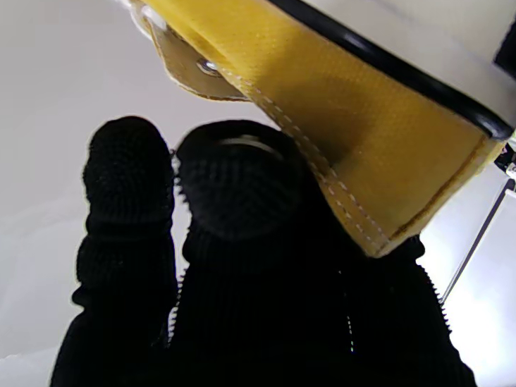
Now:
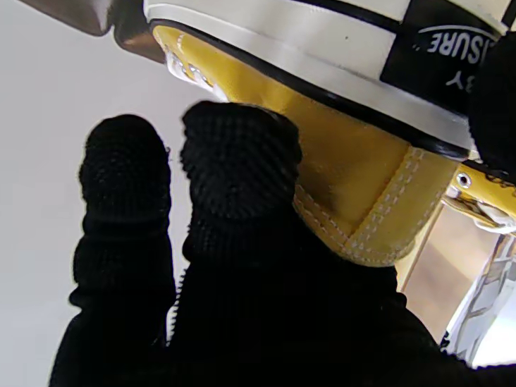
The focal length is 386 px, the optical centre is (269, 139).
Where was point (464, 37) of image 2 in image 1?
moved
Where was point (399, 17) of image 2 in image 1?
moved
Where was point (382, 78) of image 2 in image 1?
moved
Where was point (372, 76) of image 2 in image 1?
moved
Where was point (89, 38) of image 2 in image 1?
out of view
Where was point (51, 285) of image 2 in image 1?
out of view
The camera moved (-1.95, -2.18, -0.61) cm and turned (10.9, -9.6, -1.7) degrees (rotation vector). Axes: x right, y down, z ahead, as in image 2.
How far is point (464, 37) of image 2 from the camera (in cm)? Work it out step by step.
Same point in image 1: it moved, so can't triangulate
Estimated depth ~ 8.4 cm
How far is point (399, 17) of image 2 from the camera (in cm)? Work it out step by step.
Same point in image 1: it moved, so can't triangulate
Estimated depth ~ 8.5 cm
